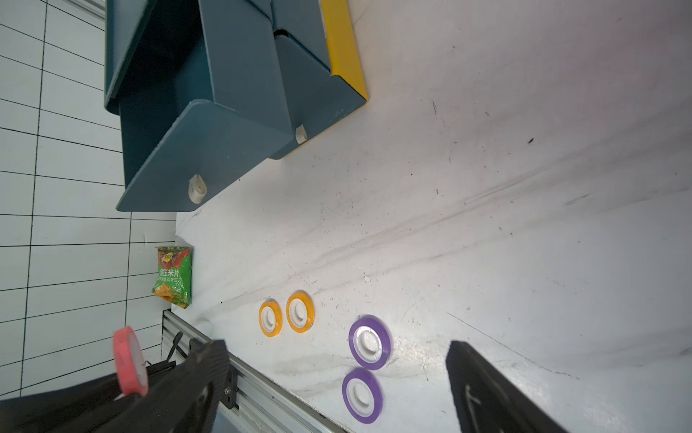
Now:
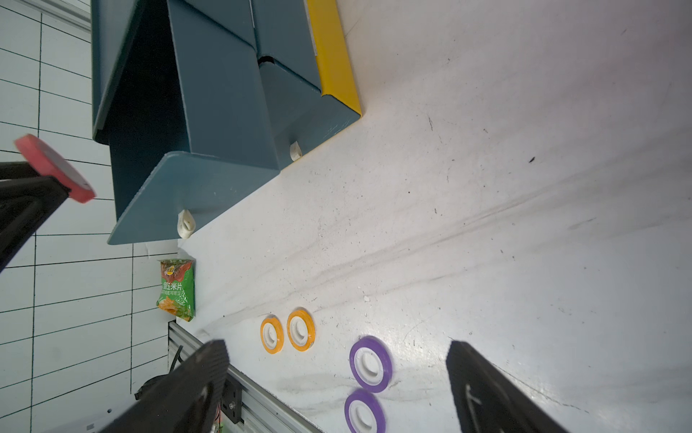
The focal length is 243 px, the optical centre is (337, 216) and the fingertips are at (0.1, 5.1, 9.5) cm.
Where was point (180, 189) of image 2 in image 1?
[197, 148]
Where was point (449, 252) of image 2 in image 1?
[450, 230]
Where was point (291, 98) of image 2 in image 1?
[302, 77]
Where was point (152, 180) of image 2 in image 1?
[172, 133]
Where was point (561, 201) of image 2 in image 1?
[558, 178]
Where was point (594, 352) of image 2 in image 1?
[585, 321]
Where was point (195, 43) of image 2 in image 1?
[218, 8]
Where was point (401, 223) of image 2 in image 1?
[403, 205]
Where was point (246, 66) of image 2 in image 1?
[263, 36]
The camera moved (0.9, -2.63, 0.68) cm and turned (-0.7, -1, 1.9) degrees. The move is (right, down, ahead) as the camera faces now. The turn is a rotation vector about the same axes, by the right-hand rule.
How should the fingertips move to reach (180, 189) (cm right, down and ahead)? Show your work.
In image 1: (197, 148)
Lens distortion: small
With the camera's turn undone = (197, 148) rotated by (0.7, 1, -1.9) degrees = (200, 150)
Shift in y = 150 - 189 = -39 px
Pixels from centre = 150 - 216 = -66 px
Depth = (focal length × move down - pixels from centre × move ahead) / shift = (243 × (-2.63) - (-66) × 0.68) / (-39) = (-639.09 - (-44.88)) / (-39) = -594.21 / (-39) = 15.2 cm
Right of the camera = (x - centre x) × depth / focal length = (180 - 337) × 15.2 / 243 = -9.8 cm
Down from the camera = (y - centre y) × depth / focal length = (189 - 216) × 15.2 / 243 = -1.7 cm
Offset = (right, down, depth) - fingertips = (-9.8, -1.7, 15.2) - (0.1, 5.1, 9.5) = (-9.9, -6.8, 5.7) cm
Between the fingers? no
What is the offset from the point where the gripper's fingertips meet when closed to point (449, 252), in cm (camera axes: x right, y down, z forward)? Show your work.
In image 1: (450, 230)
Lens distortion: small, but non-square pixels can throw off triangulation
Depth by eye ≈ 24.1 cm
Right of the camera ≈ 11.1 cm
Down from the camera ≈ 3.3 cm
Offset = (right, down, depth) - fingertips = (11.1, 3.3, 24.1) - (0.1, 5.1, 9.5) = (11.0, -1.8, 14.6) cm
Between the fingers? no
